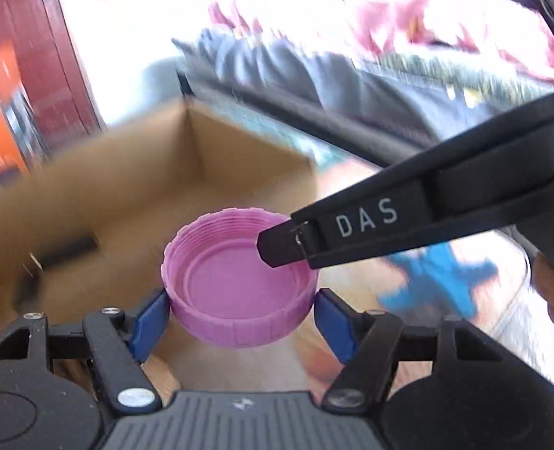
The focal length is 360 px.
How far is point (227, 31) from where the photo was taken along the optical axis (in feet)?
3.123

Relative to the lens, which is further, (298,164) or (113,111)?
(113,111)

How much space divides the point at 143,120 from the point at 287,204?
0.221m

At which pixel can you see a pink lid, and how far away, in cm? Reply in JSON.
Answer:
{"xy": [239, 281], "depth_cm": 14.9}

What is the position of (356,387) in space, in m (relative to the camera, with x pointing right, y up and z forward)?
(0.017, -0.033, 0.066)

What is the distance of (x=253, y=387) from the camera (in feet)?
0.763

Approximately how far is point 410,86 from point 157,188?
36.7 centimetres

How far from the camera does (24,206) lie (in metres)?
0.321

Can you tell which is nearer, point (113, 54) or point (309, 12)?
point (309, 12)

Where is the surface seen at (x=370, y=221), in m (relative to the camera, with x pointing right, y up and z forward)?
(0.023, 0.001, 0.087)

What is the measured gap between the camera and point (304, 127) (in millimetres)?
771

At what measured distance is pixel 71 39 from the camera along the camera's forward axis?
1.543 m

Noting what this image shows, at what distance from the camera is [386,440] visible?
0.168 feet

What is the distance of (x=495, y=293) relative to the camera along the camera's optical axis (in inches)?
10.39

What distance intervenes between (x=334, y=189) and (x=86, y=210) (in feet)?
0.955

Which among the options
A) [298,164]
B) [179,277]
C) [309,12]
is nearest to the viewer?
[179,277]

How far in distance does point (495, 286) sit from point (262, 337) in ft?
0.813

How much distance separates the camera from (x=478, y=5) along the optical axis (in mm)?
517
